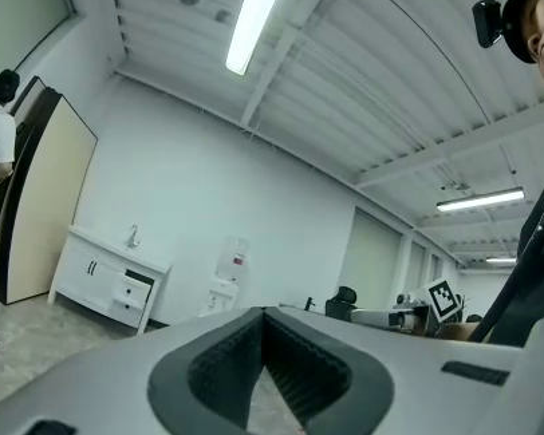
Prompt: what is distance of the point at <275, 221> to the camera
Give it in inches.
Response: 108.8 inches

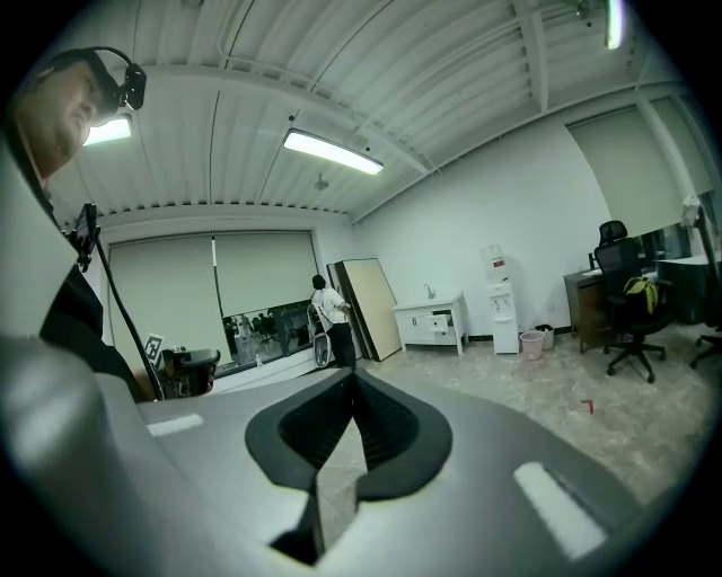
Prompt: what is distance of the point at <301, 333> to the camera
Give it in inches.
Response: 116.9 inches

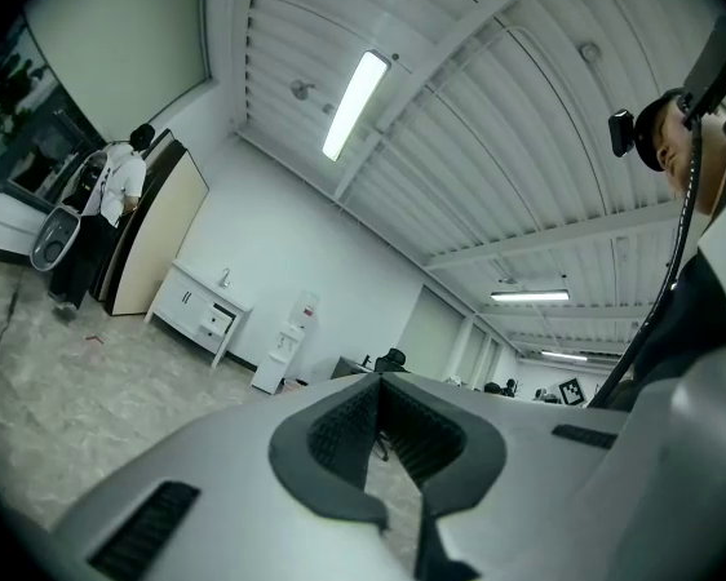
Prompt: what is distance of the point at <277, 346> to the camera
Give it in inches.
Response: 88.9 inches

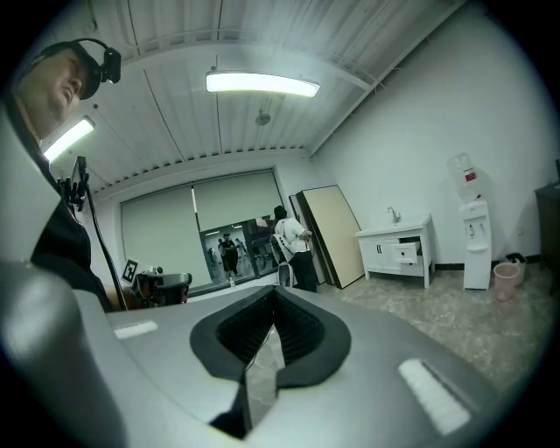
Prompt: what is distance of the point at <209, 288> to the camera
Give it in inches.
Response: 87.6 inches

